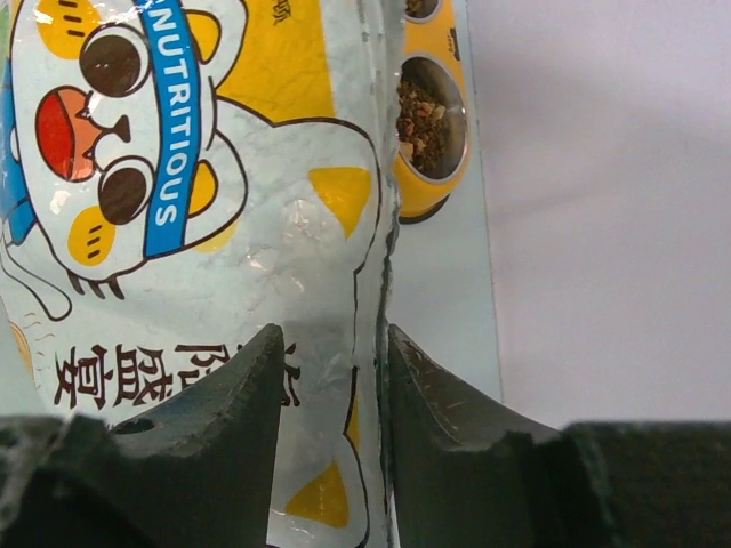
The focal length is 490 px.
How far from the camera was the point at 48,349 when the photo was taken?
0.190 meters

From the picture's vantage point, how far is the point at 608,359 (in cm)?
61.6

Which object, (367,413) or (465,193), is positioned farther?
(465,193)

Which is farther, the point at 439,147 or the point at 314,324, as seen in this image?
the point at 439,147

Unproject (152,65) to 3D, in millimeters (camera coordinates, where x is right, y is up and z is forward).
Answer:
(-78, 76, 174)

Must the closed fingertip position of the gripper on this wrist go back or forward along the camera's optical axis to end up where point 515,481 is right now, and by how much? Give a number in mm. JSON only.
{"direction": "back", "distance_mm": 102}

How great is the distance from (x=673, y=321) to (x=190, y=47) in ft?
1.896

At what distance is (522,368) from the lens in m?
0.692

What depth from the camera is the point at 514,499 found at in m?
0.049

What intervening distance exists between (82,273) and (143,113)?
65mm

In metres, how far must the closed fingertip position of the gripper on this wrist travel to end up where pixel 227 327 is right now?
0.037

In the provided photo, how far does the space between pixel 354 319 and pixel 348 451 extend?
44mm

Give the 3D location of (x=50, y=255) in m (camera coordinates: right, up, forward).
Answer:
(-0.123, 0.007, 0.183)

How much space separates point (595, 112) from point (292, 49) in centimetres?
54.7

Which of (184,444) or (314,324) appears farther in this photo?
(314,324)

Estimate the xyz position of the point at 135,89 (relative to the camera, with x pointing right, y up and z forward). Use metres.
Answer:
(-0.085, 0.068, 0.175)

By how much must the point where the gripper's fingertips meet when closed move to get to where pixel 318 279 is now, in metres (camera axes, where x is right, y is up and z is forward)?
(-0.003, 0.016, 0.003)

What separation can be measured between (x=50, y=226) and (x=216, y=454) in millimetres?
157

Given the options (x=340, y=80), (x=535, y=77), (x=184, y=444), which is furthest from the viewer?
(x=535, y=77)

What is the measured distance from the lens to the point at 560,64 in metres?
0.622

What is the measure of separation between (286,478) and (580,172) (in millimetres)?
573

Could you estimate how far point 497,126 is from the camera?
684mm

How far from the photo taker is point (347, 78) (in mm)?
145

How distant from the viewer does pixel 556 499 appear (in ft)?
0.133

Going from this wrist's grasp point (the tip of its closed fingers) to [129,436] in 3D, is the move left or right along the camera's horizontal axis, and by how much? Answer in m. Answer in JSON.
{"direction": "left", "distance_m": 0.022}

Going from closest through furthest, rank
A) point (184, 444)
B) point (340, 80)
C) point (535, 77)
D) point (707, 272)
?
1. point (184, 444)
2. point (340, 80)
3. point (707, 272)
4. point (535, 77)

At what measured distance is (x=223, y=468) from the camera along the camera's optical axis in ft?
0.237
